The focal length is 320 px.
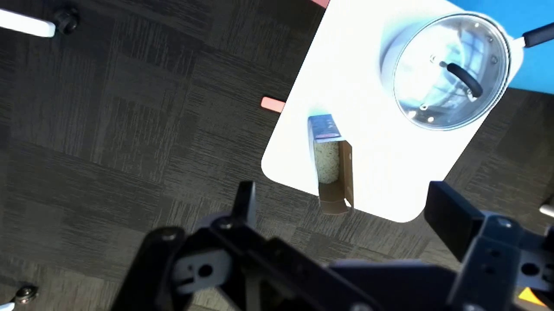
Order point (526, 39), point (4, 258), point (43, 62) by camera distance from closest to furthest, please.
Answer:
point (526, 39), point (43, 62), point (4, 258)

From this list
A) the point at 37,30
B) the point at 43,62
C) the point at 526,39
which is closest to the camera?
the point at 526,39

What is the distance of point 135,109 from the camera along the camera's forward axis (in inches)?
48.56

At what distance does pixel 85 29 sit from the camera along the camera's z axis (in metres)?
1.12

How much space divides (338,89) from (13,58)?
1.24m

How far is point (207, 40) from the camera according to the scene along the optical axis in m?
1.14

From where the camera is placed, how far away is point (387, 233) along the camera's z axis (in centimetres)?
146.2

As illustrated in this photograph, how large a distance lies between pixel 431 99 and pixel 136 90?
104.1 centimetres

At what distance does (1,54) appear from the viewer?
3.764ft

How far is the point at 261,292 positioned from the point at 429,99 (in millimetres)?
584

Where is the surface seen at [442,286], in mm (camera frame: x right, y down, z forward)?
(45, 36, 87)

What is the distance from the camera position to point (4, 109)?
122.4cm

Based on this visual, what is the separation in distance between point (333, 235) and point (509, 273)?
142.3 centimetres

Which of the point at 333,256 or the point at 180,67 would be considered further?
the point at 333,256

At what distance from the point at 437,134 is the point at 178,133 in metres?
0.97

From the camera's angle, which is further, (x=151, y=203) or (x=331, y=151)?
(x=151, y=203)

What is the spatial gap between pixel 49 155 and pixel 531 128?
1.97m

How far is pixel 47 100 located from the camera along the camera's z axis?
1.21m

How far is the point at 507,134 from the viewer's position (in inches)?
51.51

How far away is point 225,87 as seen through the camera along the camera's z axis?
47.62 inches

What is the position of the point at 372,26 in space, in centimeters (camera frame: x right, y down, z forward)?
(15.7, -21.9, 53.5)

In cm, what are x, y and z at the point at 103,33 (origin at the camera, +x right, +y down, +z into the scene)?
(-62.3, -43.9, 112.7)
